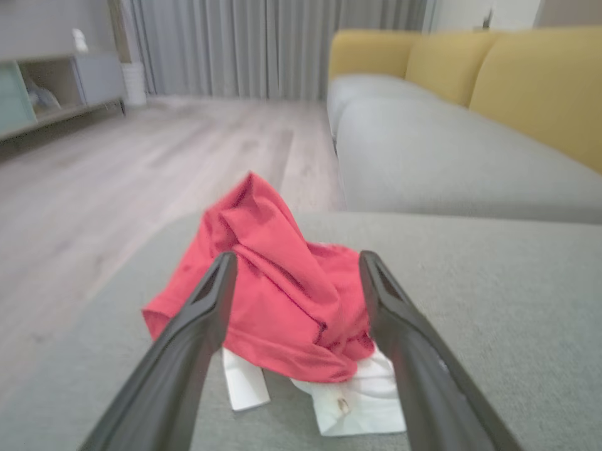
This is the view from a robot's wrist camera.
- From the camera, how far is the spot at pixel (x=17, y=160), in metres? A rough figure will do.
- ~1.65 metres
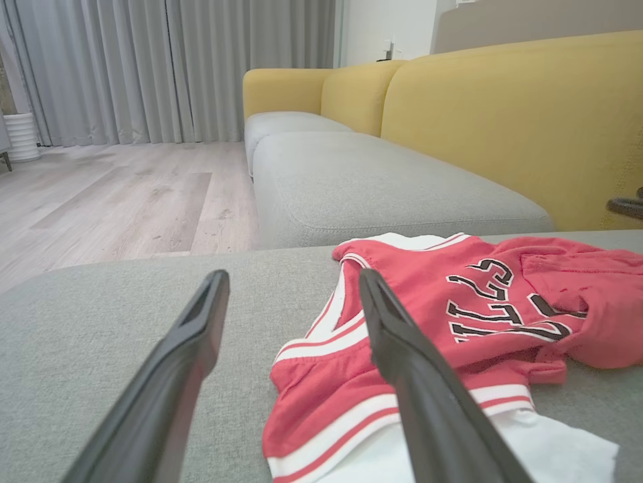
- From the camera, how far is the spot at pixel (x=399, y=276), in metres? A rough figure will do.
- ~0.31 metres
